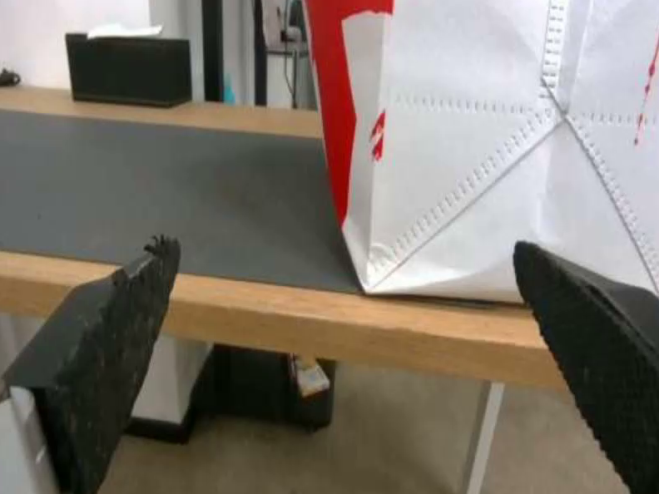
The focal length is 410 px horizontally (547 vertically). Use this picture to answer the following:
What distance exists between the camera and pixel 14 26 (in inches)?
35.01

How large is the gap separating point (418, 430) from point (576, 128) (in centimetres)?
118.0

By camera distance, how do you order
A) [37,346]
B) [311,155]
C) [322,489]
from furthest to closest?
[322,489], [311,155], [37,346]

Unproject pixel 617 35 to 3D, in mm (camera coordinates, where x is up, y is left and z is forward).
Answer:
(92, -167, 239)

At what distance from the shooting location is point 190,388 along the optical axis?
1254mm

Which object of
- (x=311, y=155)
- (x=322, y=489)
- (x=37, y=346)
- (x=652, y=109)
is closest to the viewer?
(x=37, y=346)

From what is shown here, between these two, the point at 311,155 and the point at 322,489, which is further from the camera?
the point at 322,489

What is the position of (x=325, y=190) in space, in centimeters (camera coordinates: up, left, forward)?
(4.9, 0.4, 46.7)

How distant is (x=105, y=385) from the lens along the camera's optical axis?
86 mm

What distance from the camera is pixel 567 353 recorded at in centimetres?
10.4

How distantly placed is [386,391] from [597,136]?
4.150 ft

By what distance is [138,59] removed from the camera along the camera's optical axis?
2.504 ft

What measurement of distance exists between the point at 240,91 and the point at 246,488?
988mm

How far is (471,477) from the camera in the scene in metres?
1.035

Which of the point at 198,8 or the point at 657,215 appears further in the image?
the point at 198,8

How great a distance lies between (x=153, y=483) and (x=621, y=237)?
118.1 cm

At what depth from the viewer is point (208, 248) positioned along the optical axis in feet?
1.101

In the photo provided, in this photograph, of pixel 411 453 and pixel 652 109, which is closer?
pixel 652 109

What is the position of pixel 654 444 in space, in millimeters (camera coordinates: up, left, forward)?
(-28, -62, 78)

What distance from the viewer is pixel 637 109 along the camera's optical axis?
9.80 inches

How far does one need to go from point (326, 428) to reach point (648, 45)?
46.74 inches

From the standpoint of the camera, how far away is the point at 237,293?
0.288 m

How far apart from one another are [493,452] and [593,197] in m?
1.153
